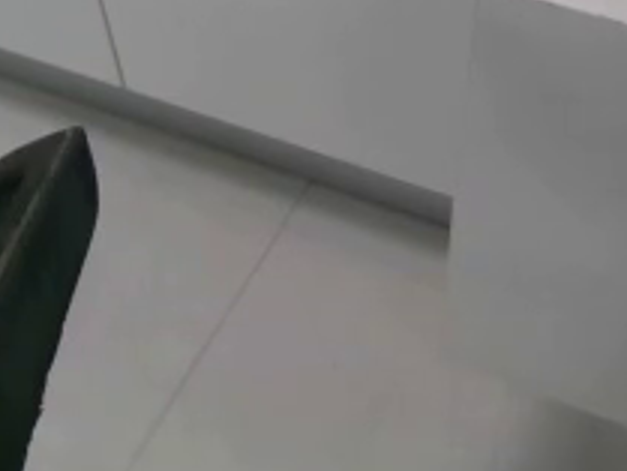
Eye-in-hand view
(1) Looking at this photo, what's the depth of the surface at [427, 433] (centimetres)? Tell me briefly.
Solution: Somewhere near 72.4 cm.
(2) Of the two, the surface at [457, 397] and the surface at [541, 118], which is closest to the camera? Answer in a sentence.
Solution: It's the surface at [541, 118].
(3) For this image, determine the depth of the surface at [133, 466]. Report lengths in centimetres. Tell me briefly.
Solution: 73.0 cm from the camera.
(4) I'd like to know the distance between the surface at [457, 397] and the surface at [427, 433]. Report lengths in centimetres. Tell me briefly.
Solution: 3.6 cm or so.
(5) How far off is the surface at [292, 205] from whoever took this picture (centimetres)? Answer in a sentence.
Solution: The depth is 85.0 cm.
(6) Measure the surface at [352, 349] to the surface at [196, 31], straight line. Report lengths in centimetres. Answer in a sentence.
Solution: I get 26.4 cm.
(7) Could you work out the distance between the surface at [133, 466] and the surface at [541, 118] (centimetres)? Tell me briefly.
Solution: approx 51.9 cm
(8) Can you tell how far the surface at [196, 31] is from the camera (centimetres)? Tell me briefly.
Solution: Approximately 72.8 cm.
